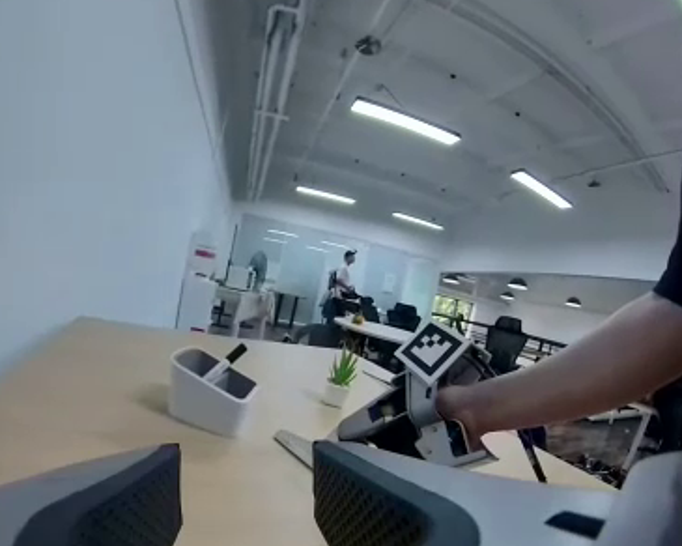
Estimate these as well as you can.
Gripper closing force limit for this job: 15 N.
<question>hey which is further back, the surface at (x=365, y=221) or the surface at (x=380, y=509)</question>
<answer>The surface at (x=365, y=221)</answer>
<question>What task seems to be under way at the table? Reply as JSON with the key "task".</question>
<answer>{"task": "handling items on a tabletop with hand-held grippers"}</answer>
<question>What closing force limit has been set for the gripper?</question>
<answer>The gripper's closing force limit is 15 N.</answer>
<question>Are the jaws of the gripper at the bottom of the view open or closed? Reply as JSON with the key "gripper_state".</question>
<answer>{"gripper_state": "open"}</answer>
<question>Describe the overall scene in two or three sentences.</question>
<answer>A light wooden table in a bright office holds a pale two-section container and a small potted plant, while a person's arm reaches in from the right to hold a device with a black-and-white square marker. Behind the table are more desks, dark office chairs, glass panels and a person wearing a cap. Strip lights and exposed pipes run along the white ceiling.</answer>
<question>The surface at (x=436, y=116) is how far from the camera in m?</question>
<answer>Roughly 3.97 m</answer>
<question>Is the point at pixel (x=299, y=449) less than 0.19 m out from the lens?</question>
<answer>No</answer>
